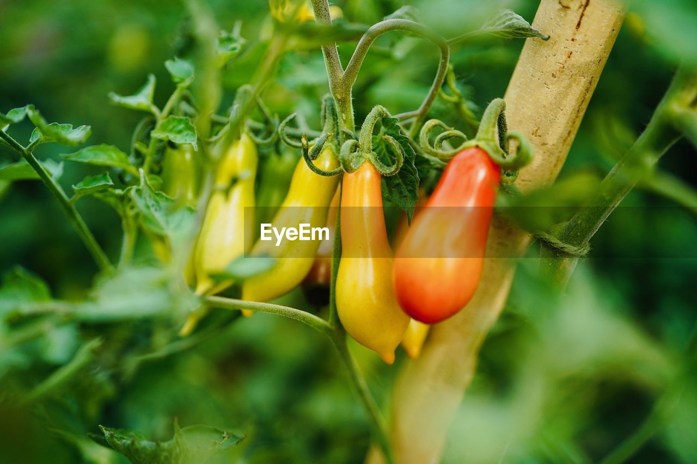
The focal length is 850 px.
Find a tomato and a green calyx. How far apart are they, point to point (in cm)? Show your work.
Tomato: pixel (366, 267), depth ≈ 25.9 cm
Green calyx: pixel (483, 140), depth ≈ 25.1 cm
Gap across the image ≈ 5.1 cm
Depth gap = 25.9 - 25.1 = 0.8 cm
Total distance = √(gap across the image² + depth gap²) = √(5.1² + 0.8²) = 5.2 cm
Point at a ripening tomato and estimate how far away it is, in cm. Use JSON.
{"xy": [448, 240], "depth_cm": 24.2}
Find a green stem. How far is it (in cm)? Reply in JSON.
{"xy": [271, 310], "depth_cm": 26.3}
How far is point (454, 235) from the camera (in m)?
0.243
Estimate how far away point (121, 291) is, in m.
0.222
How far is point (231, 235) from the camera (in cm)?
28.7
